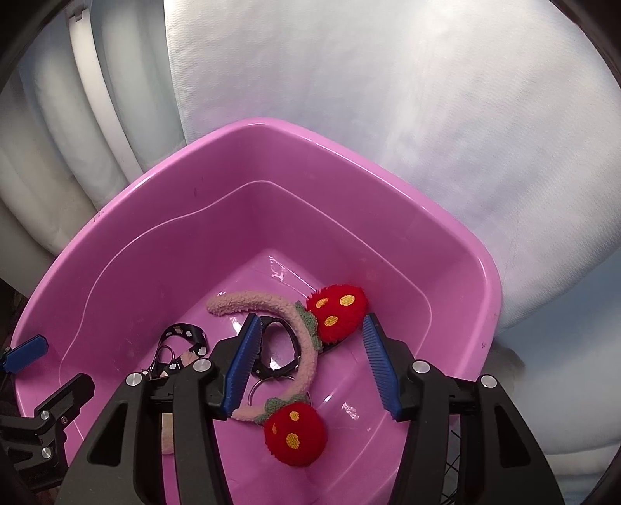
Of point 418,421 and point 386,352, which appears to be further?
point 386,352

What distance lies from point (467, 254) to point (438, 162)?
6.1cm

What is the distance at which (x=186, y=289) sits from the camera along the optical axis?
251 mm

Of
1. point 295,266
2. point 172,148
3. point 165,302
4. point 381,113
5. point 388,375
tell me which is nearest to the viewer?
point 388,375

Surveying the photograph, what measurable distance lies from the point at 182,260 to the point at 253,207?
96 millimetres

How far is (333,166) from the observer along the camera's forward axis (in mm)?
166

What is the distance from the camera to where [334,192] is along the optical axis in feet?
0.607

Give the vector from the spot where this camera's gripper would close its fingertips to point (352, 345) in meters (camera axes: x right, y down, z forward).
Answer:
(0.048, 0.060, 0.144)

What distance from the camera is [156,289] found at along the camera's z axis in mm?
211

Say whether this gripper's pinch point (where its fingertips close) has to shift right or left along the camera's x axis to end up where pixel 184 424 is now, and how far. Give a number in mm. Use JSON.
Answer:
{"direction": "left", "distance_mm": 37}

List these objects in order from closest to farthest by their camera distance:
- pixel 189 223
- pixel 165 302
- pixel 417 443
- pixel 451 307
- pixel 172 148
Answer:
pixel 417 443 < pixel 451 307 < pixel 189 223 < pixel 165 302 < pixel 172 148

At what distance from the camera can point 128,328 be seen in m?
0.199

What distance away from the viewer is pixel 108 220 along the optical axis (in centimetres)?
13.1

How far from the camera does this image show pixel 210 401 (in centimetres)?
6.4

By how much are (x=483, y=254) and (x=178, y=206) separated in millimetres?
236

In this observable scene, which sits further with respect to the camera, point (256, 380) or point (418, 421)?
point (256, 380)

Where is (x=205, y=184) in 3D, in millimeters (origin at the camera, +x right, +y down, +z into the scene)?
(-95, -72, 190)

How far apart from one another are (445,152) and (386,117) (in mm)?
71

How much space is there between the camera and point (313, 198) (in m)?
0.206

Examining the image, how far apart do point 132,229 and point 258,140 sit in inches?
5.26

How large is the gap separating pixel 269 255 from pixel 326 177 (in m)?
0.168

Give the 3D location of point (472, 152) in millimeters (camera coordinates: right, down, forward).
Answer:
(89, -62, 99)

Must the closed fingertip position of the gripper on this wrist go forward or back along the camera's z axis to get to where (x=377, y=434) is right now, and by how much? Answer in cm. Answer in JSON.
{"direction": "back", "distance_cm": 2.0}

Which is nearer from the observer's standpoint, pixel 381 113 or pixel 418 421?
pixel 418 421

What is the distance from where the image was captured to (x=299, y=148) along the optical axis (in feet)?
0.578

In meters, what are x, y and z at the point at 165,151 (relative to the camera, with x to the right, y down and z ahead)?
(-0.268, -0.208, 0.343)

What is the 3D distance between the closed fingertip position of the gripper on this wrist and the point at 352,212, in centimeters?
10.1
